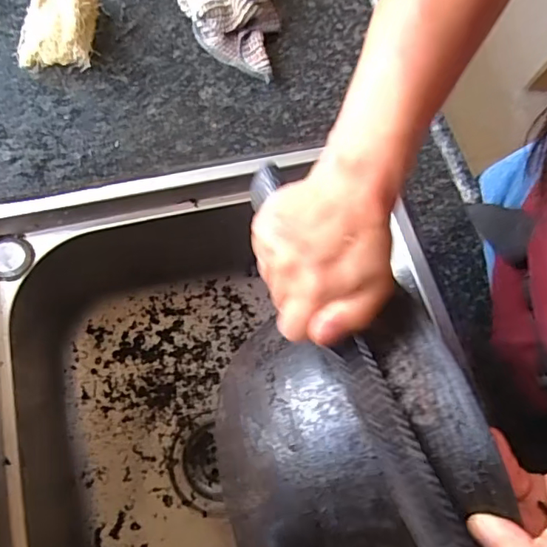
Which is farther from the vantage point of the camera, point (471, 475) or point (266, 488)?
point (266, 488)

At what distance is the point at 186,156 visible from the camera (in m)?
0.480

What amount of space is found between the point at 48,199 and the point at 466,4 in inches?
13.45

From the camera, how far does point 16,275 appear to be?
43.4 centimetres

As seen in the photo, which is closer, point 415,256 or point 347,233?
point 347,233

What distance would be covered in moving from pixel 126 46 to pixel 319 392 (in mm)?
395

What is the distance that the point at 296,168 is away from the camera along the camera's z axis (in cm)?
50.3

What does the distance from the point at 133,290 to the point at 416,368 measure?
0.376 metres

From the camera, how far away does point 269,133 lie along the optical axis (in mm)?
504

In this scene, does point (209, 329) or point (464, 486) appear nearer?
point (464, 486)

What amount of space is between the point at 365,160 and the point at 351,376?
0.427ft

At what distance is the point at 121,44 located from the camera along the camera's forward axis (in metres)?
0.515

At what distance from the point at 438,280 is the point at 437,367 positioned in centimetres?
18.0

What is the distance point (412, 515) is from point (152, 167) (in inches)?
13.42

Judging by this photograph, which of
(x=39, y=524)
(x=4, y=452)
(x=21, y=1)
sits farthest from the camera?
(x=39, y=524)

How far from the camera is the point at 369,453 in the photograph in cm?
30.9

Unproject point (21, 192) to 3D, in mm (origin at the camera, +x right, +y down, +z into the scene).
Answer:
(-222, -71, 438)

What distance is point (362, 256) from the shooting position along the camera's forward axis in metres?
0.311

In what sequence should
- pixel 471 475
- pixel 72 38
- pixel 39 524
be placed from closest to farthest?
pixel 471 475 < pixel 72 38 < pixel 39 524

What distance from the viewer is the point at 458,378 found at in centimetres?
30.7

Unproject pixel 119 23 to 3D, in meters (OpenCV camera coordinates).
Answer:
(-0.159, -0.257, 0.524)

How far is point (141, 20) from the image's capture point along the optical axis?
530 millimetres

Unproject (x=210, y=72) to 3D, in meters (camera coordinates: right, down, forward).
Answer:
(-0.064, -0.200, 0.519)
